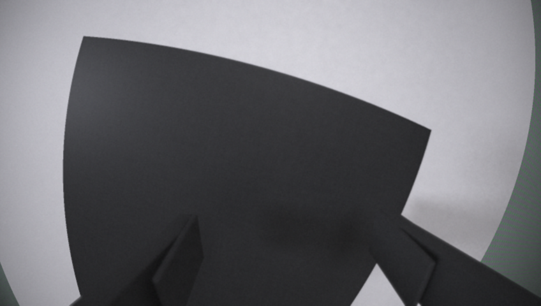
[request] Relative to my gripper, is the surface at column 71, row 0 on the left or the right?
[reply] I'd say left.
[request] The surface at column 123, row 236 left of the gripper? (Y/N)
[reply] Y
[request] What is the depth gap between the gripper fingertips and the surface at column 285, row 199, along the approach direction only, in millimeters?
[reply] 25 mm.
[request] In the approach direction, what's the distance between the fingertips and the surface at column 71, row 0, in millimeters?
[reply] It's 31 mm.
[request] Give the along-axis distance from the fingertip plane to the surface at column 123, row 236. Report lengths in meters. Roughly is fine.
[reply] About 0.03 m, forward only.
